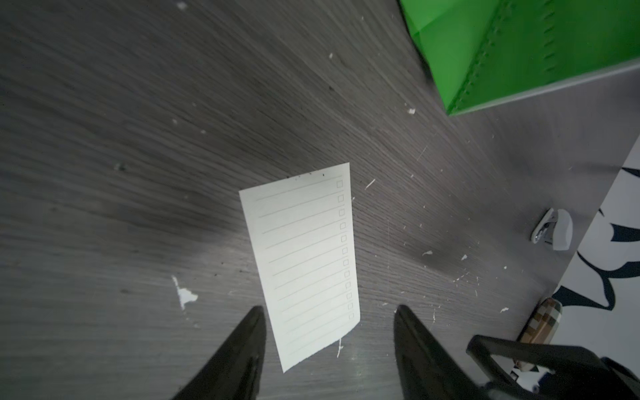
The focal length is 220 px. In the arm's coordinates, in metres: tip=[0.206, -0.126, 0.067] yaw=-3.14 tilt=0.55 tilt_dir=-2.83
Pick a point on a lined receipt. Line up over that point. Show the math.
Lined receipt: pixel (298, 209)
Where the gripper would land: (284, 256)
Error right in the picture ≈ 0.010 m
Error up in the picture ≈ 0.028 m
Picture right, in the arm's axes = (cos(yaw), sin(yaw)) = (cos(-3.14), sin(-3.14)) = (-1.000, -0.002)
Picture up, in the arm's axes = (-sin(yaw), cos(yaw)) = (0.002, -1.000)
Move = error right · picture right + error up · picture up = 0.010 · (-1.000, -0.002) + 0.028 · (0.002, -1.000) = (-0.010, -0.028) m
Target = tip + move = (0.206, -0.126) + (-0.010, -0.028) = (0.196, -0.154) m
Length of the move = √((-0.010)² + (-0.028)²) = 0.030 m
Lined up before the move (within 0.02 m)? 0.030 ≥ 0.02, so no
